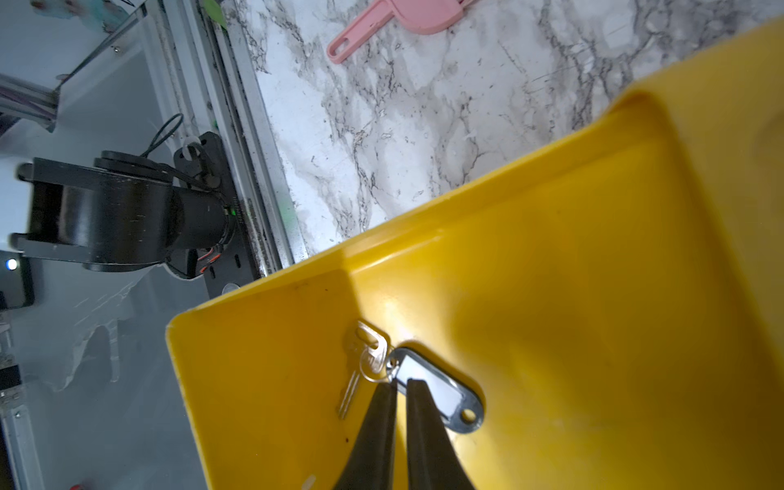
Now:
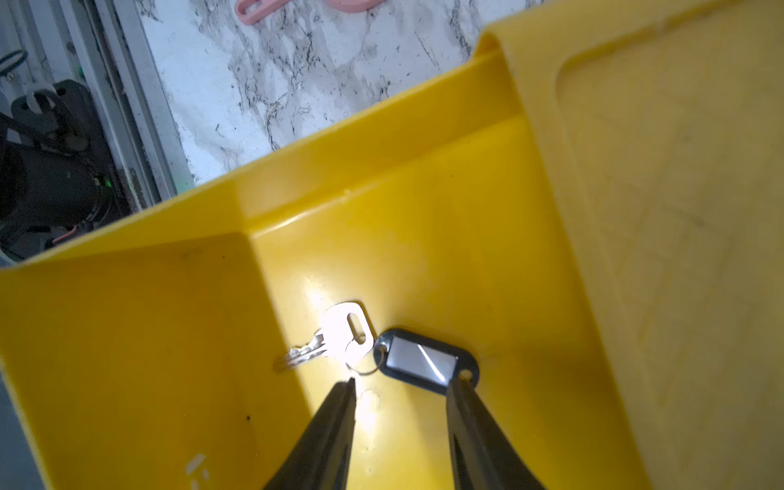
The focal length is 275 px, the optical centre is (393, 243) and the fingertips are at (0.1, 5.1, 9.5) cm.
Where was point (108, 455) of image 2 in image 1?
[250, 473]
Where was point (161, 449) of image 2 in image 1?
[285, 470]
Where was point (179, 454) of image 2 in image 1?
[295, 473]
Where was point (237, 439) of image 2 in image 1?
[341, 463]
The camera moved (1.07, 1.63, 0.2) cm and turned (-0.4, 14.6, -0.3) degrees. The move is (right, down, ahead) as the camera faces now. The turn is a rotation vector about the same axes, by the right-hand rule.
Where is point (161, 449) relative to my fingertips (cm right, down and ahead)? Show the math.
In image 1: (285, 470)
Lens distortion: small, but non-square pixels can throw off triangulation
Depth by eye ≈ 9.7 cm
Right of the camera ≈ -8.3 cm
Down from the camera ≈ 6.8 cm
From the fingertips = (right, down, depth) − fingertips = (-8.3, 6.8, 9.7) − (0.1, 5.1, 9.5) = (-8.4, 1.7, 0.2) cm
Between the fingers? no
